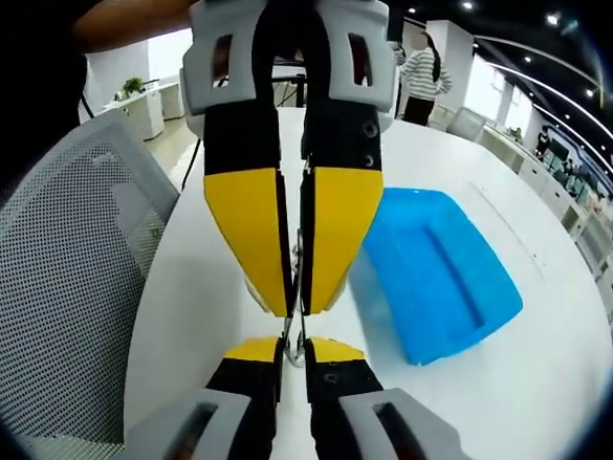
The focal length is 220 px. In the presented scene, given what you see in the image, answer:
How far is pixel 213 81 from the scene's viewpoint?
2.17 inches

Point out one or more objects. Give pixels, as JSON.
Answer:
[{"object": "mesh office chair", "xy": [53, 285]}]

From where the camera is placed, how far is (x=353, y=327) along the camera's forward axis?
0.160 m

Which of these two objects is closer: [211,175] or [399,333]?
[211,175]

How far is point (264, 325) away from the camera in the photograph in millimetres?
155

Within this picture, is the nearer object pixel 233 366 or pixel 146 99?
pixel 233 366

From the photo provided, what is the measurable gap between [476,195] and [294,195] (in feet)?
1.258

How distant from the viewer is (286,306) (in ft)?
0.218

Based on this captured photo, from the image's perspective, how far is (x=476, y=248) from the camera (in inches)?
7.23

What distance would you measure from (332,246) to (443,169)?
19.77 inches

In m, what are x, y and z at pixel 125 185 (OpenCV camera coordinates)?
(-0.209, -0.054, 0.191)

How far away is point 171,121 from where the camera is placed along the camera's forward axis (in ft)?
10.451

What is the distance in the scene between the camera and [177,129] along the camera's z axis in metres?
2.751

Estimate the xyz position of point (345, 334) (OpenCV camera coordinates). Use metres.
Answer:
(0.030, 0.080, 0.155)

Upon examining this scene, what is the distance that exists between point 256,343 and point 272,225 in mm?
64

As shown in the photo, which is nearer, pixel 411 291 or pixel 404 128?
pixel 411 291

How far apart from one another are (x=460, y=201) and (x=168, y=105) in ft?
14.272

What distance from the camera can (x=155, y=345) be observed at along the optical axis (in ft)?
0.412
